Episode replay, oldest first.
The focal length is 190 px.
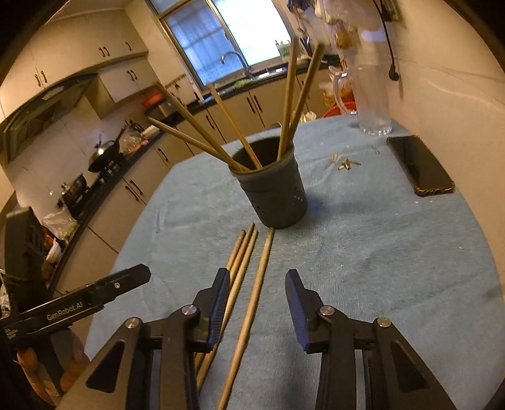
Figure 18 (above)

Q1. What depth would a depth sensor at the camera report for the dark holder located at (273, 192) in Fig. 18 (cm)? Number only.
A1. 21.8

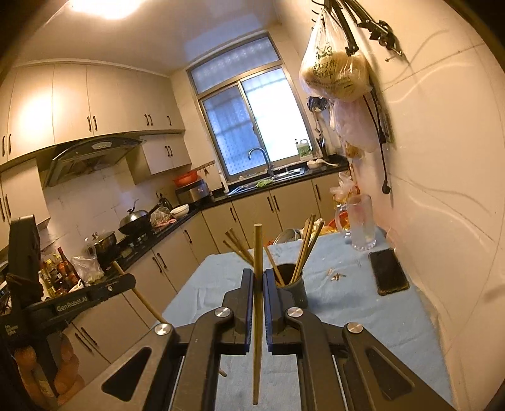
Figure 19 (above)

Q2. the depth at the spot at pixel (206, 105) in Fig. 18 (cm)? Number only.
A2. 129.6

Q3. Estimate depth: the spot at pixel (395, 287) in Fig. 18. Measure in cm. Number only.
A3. 15.1

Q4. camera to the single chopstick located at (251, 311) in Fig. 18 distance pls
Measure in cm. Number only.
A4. 19.6

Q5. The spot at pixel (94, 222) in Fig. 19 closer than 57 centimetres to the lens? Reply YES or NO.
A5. NO

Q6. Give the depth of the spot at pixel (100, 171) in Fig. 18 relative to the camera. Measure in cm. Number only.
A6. 106.0

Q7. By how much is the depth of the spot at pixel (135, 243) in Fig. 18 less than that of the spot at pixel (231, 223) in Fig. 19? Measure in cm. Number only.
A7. 145.3

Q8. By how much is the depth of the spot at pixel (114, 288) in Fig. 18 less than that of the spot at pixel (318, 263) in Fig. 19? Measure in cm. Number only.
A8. 41.9

